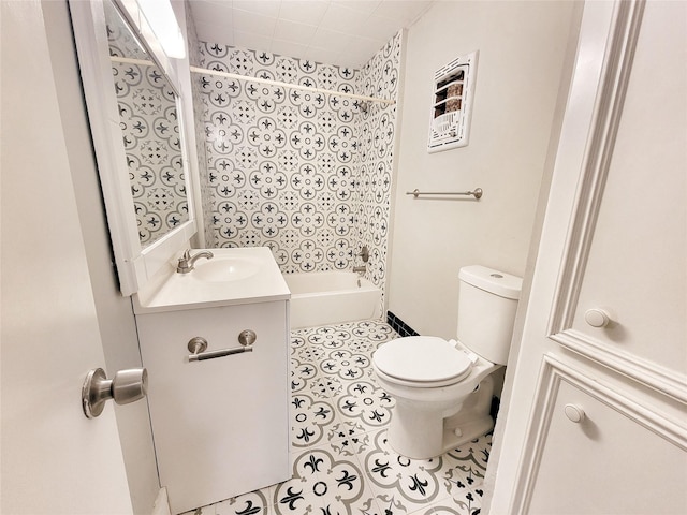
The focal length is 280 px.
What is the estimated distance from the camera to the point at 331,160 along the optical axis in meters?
2.67

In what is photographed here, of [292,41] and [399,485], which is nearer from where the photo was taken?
[399,485]

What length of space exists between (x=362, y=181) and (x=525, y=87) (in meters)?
1.68

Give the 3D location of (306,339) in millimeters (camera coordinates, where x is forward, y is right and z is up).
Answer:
(2225, -296, -655)

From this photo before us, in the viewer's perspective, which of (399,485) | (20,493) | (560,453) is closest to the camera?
(20,493)

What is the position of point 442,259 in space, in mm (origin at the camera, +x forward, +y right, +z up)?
(1713, 610, -10)

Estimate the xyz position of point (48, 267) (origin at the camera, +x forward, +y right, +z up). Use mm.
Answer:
(293, -310, -11)

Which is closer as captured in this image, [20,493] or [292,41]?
[20,493]

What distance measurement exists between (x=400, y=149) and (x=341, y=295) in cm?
126

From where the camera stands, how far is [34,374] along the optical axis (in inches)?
10.2

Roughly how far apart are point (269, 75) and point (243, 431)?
2.58 metres

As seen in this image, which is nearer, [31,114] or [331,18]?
[31,114]

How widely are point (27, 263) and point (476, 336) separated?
1.41 metres

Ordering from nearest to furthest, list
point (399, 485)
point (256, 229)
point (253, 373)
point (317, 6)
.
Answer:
point (253, 373) < point (399, 485) < point (317, 6) < point (256, 229)

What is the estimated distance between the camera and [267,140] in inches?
97.2

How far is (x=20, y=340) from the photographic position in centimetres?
24

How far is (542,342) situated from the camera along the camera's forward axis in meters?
0.62

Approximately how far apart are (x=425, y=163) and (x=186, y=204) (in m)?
1.48

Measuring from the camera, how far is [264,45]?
2.23m

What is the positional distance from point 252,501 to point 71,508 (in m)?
1.03

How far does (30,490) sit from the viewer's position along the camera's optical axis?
238 millimetres

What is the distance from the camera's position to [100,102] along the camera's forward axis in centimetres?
61

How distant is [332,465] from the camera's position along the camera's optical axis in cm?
121
